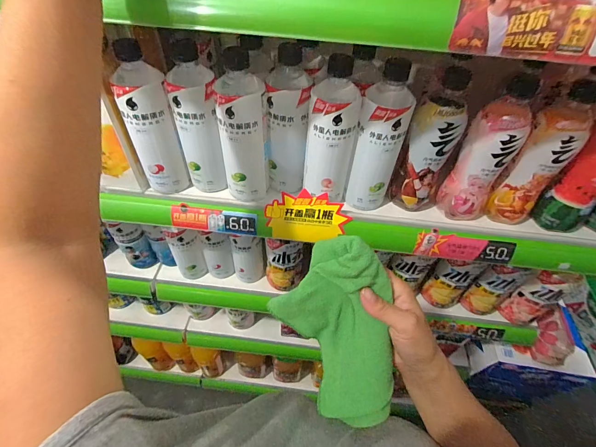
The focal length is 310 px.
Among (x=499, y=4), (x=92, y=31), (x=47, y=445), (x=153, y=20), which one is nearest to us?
(x=47, y=445)

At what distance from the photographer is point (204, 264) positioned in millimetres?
741

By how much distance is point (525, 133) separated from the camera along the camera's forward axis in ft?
1.25

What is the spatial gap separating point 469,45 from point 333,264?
0.734ft

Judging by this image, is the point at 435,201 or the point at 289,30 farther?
the point at 435,201

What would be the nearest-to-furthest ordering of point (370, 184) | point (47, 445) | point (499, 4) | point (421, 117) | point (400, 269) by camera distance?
point (47, 445) → point (499, 4) → point (421, 117) → point (370, 184) → point (400, 269)

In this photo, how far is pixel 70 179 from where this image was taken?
22.1cm

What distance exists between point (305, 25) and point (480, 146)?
0.884ft

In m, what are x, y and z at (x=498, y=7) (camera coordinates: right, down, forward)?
(0.165, -0.177, 0.255)

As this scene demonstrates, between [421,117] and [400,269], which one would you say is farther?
[400,269]

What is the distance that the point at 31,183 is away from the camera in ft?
0.66

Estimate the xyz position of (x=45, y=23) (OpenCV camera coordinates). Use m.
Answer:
(-0.162, -0.128, 0.199)

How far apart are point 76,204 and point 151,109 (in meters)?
0.23

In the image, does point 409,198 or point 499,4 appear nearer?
point 499,4

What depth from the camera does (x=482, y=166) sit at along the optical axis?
419 mm

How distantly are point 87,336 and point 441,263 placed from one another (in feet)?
2.08

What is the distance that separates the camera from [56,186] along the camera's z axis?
0.697 feet

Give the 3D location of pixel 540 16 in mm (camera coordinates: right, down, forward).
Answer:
(198, -169, 254)

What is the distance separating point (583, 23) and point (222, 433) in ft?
1.45

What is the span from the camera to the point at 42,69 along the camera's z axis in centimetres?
20.1

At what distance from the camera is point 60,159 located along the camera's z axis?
0.21 meters

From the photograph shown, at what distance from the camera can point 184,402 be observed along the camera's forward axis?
1514 millimetres

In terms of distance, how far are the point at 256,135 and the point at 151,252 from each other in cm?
47.9
